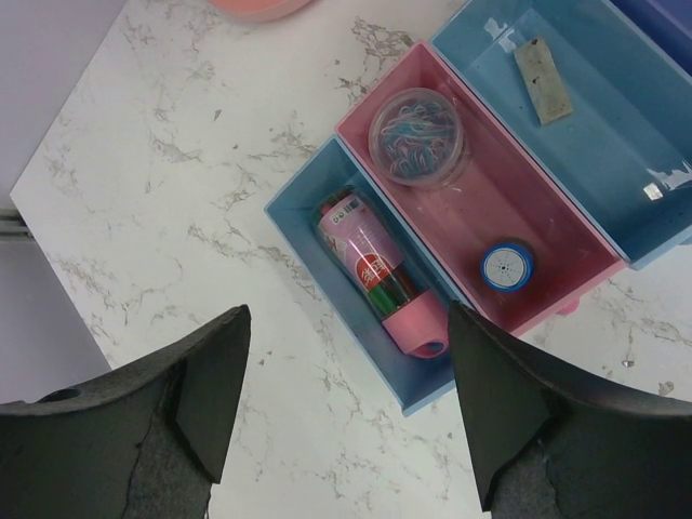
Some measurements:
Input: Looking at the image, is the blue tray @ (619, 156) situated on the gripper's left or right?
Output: right
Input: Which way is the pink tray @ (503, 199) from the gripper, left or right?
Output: right
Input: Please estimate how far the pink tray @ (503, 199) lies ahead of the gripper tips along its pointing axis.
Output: approx. 5.6 in
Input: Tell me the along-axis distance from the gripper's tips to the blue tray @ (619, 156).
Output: approx. 5.5 in
